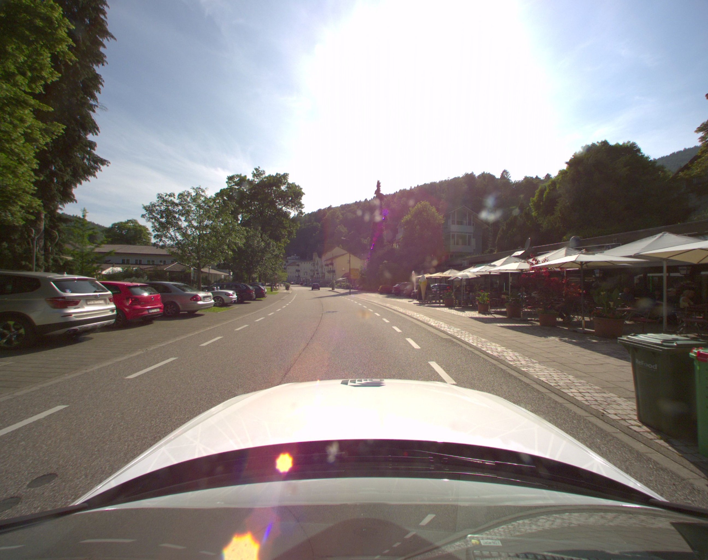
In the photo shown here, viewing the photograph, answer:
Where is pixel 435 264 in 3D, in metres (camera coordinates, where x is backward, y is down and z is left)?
(-34.93, -1.75, -10.07)

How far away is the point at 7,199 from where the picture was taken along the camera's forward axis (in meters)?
10.8

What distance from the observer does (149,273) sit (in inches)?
1615

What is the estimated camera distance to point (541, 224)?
3528 cm

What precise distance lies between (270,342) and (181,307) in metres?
6.82

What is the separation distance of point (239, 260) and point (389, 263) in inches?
893

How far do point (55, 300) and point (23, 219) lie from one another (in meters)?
10.2

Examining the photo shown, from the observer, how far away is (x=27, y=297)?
19.1ft

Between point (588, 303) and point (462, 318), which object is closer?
point (588, 303)

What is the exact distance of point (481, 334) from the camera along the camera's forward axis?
7365 millimetres

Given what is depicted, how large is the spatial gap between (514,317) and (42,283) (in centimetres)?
1543

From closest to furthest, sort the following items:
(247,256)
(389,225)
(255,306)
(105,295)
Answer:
1. (105,295)
2. (255,306)
3. (247,256)
4. (389,225)

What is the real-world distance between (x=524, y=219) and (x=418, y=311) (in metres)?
32.6

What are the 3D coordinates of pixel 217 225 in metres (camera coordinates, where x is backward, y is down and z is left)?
(-13.38, -2.65, 7.16)

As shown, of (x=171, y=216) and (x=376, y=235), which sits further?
(x=376, y=235)

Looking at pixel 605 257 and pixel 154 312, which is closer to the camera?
pixel 605 257

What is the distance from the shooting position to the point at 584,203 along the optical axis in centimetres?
2985

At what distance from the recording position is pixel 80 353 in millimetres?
5562

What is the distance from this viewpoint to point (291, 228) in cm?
4162

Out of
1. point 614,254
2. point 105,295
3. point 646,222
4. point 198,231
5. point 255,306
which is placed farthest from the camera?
point 646,222

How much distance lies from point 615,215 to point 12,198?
45622mm

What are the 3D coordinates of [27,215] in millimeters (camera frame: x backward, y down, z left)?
(-11799, -2746, 14774)

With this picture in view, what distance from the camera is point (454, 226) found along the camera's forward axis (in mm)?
42292
